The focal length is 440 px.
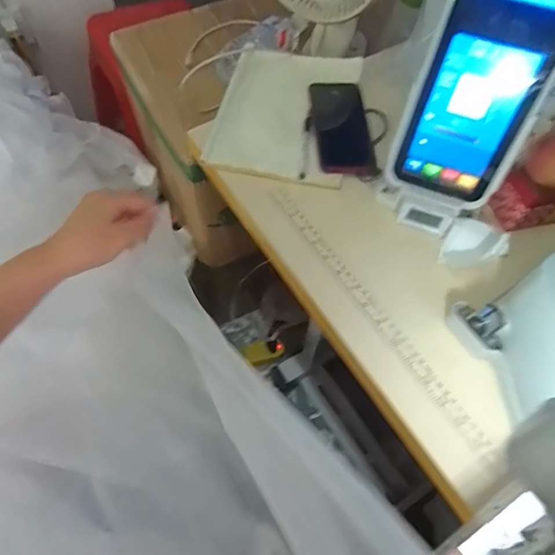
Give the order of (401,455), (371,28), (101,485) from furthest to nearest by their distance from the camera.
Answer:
(401,455)
(371,28)
(101,485)

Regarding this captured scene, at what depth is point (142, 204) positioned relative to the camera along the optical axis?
1.506ft

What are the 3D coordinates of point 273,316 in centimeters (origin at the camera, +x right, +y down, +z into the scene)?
(-1.2, 10.7, 120.9)

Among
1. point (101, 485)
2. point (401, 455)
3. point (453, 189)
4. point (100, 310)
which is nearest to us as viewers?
point (101, 485)

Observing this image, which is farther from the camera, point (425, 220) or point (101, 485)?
point (425, 220)

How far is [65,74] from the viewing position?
1.56 m

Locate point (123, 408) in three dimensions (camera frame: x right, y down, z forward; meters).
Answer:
(-0.183, 0.156, 0.517)

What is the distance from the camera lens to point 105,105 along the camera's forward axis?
1.33 metres

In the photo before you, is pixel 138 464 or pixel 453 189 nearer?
pixel 138 464

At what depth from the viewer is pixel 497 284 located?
1.660 ft

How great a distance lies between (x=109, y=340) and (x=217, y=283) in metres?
0.40

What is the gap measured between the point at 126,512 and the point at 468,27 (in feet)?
1.98

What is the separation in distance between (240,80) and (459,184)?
1.210 ft

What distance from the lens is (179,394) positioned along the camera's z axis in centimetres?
51.1

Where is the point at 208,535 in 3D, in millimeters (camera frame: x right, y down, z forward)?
(-67, 252, 425)

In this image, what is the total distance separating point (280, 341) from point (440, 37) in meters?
0.88

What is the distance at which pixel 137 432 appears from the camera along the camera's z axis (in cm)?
50.1

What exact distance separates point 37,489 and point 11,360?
20.6 cm

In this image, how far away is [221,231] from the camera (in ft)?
3.08

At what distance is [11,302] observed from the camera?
0.39 meters

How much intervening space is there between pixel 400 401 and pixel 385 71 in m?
0.47

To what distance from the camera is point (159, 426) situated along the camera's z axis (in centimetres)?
50.1
